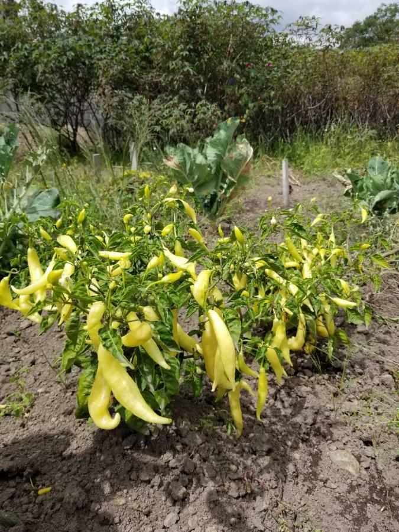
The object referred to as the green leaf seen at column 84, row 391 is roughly 95 millimetres long.
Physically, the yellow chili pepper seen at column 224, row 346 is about 130 millimetres in length.
